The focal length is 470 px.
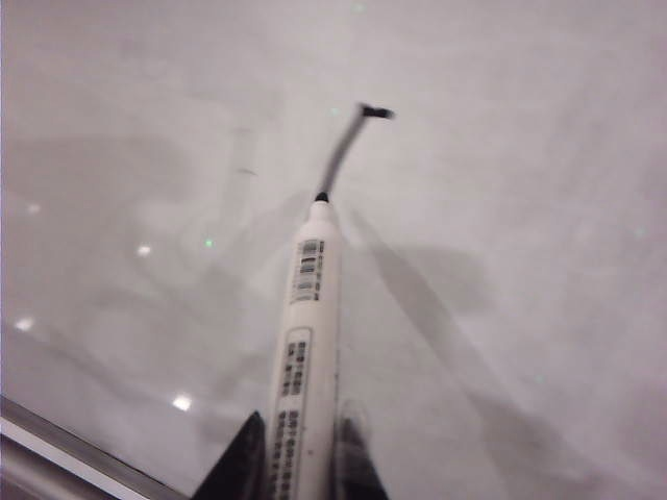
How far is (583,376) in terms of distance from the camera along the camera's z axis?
0.174m

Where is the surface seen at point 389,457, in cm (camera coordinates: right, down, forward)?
(2.3, 9.6, 21.9)

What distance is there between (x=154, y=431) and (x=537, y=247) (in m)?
0.227

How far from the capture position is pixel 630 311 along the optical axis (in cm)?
16.0

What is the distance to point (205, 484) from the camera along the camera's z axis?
7.6cm

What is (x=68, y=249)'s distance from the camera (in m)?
0.235

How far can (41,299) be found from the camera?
0.840 ft

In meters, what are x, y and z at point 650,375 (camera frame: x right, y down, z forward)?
(0.109, 0.044, 0.166)

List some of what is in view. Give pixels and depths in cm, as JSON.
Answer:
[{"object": "marker", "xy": [304, 322], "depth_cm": 11.3}, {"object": "black stroke", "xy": [344, 151], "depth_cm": 17.1}]

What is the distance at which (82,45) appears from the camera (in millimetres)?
189

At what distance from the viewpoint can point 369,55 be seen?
0.157 metres

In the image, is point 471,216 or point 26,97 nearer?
point 471,216

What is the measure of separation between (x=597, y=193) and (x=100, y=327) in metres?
0.236

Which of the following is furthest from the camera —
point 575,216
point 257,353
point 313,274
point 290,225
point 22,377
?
point 22,377

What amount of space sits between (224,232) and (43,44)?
0.107m

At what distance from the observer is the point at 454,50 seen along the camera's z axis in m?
0.148

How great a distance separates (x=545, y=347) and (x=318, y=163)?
0.353 ft

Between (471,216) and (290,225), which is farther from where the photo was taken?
(290,225)
